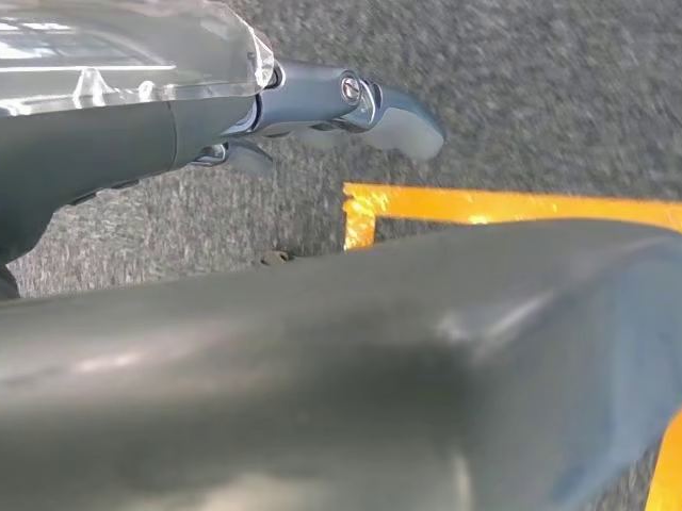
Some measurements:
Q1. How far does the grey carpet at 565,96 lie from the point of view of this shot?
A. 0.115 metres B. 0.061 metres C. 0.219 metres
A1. C

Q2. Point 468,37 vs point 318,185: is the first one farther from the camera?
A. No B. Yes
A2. A

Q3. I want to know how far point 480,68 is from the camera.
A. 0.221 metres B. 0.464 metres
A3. A

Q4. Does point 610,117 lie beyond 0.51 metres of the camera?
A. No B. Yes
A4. A

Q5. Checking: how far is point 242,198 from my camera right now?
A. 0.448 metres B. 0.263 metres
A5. B

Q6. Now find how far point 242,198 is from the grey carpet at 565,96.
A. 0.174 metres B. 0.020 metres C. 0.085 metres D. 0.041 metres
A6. A

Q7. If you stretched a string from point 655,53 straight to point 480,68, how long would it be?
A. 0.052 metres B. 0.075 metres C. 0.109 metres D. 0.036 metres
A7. B

